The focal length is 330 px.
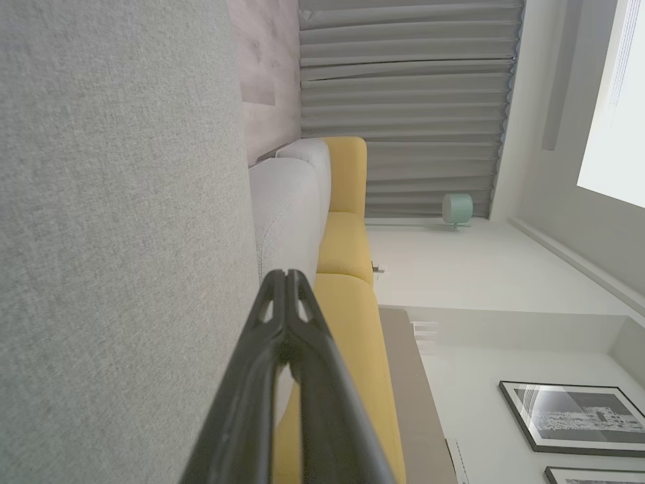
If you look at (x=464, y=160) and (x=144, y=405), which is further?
(x=464, y=160)

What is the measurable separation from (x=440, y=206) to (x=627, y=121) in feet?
5.34

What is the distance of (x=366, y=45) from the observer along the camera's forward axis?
3265 millimetres

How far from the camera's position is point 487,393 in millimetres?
1777

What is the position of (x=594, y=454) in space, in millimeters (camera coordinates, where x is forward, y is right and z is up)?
(1431, 1171, -913)

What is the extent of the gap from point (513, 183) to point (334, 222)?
217.2cm

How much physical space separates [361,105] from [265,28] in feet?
5.58

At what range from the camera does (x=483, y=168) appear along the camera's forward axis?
143.26 inches

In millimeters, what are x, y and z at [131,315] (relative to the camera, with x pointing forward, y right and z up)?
(158, -99, -38)

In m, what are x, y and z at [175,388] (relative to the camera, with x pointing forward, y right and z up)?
(0.201, -0.097, -0.096)

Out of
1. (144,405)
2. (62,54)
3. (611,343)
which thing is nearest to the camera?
(62,54)

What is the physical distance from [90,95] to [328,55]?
3.64 meters

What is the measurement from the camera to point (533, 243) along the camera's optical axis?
121.39 inches

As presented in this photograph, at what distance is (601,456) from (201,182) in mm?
2001

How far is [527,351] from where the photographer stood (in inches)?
82.41

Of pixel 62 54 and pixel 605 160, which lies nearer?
pixel 62 54

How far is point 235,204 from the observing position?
0.33 metres

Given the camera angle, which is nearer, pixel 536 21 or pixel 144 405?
pixel 144 405

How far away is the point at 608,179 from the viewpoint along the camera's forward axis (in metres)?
2.67

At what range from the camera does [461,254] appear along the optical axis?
283.8cm

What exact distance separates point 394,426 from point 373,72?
3.27 m

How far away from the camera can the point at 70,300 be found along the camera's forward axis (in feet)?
0.39

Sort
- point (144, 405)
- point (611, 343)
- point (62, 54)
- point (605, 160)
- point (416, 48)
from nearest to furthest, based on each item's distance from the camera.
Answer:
1. point (62, 54)
2. point (144, 405)
3. point (611, 343)
4. point (605, 160)
5. point (416, 48)
